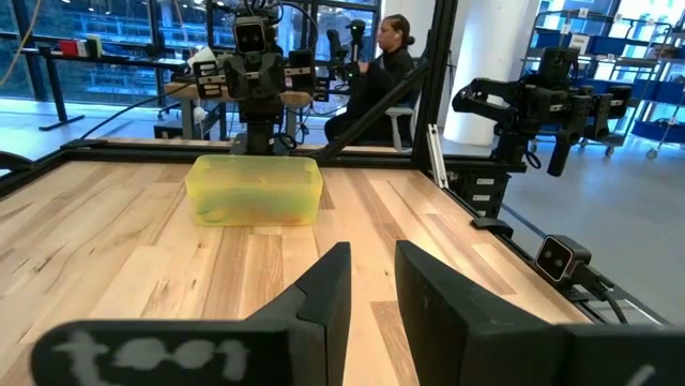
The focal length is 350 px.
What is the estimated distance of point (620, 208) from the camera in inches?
118.24

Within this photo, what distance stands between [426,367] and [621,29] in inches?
215.25

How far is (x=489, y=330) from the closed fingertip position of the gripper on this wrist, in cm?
5.5

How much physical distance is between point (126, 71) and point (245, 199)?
4514mm

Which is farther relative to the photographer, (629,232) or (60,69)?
(60,69)

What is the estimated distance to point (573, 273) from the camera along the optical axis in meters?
0.40

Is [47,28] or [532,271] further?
[47,28]

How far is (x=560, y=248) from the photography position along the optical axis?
0.41 metres

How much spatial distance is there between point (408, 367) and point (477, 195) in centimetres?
63.4

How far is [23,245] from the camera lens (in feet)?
1.32

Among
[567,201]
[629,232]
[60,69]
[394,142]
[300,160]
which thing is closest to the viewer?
[300,160]

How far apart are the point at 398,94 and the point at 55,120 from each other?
446.4cm

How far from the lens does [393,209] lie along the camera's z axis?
594 mm

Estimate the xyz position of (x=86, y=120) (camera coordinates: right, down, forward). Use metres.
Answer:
(-2.884, -0.845, 3.824)

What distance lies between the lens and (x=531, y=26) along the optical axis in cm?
386.7

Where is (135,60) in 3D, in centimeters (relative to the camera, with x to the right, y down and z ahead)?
(-224.5, -145.4, 368.0)

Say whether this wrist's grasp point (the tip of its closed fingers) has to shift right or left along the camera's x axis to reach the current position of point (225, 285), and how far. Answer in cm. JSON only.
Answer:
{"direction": "left", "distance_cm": 13.8}

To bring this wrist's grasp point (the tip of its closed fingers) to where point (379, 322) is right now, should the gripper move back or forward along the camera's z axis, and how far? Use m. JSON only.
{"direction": "forward", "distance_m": 0.231}

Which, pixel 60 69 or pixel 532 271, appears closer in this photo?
pixel 532 271

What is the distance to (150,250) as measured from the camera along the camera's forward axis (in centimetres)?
41.6

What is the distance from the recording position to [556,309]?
1.251ft

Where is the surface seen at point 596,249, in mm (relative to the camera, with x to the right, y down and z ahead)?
(1679, 351, 2290)

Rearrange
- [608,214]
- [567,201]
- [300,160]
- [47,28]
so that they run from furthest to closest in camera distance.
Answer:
[47,28]
[567,201]
[608,214]
[300,160]

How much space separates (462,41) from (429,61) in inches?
151.17

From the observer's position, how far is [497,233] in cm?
54.3

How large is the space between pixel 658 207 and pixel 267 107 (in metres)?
3.88

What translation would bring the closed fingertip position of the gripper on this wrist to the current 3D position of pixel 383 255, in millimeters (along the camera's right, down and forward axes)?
(41, 58, 345)
